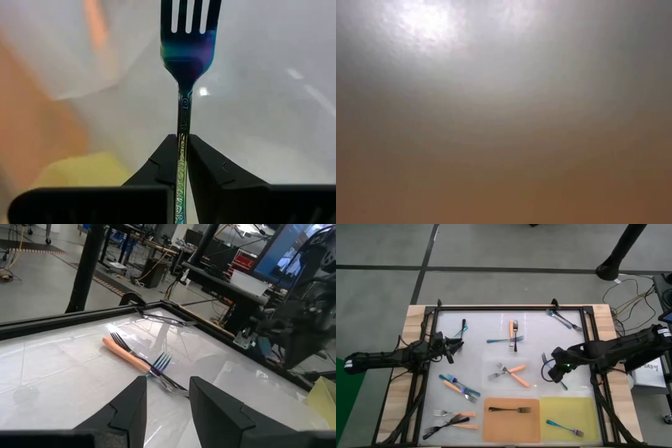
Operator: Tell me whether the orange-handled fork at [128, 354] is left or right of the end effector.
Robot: Left
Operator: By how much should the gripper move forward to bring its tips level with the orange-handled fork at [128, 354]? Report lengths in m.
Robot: 0.286 m
